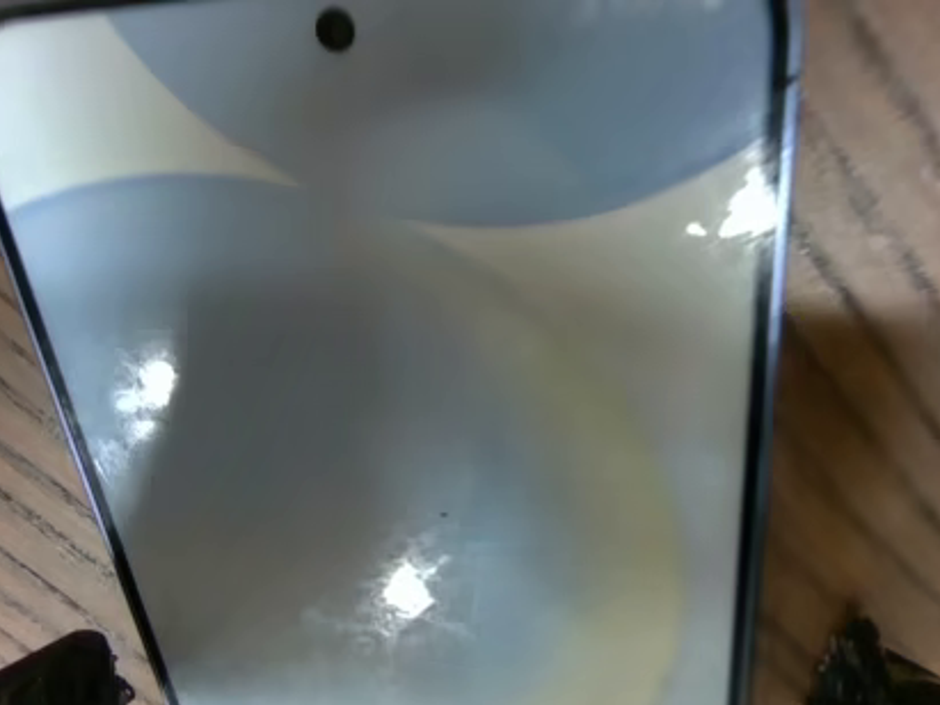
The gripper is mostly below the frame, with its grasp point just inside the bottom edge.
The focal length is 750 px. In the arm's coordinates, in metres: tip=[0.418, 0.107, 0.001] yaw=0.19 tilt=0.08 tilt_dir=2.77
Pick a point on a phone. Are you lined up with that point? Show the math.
Phone: at (412, 392)
Going straight down, the gripper lands at: (474, 676)
Error right in the image ≈ -0.006 m
Error up in the image ≈ 0.041 m
Image right, in the arm's axes = (cos(yaw), sin(yaw)) = (cos(0.19), sin(0.19)) = (0.982, 0.189)
Image up, in the arm's axes = (-sin(yaw), cos(yaw)) = (-0.189, 0.982)
Move = error right × image right + error up × image up = -0.006 × (0.982, 0.189) + 0.041 × (-0.189, 0.982) = (-0.014, 0.039) m
Target = tip + move = (0.418, 0.107) + (-0.014, 0.039) = (0.404, 0.146) m
Length of the move = √((-0.014)² + 0.039²) = 0.041 m
Lined up (within 0.02 m)? 0.041 ≥ 0.02, so no
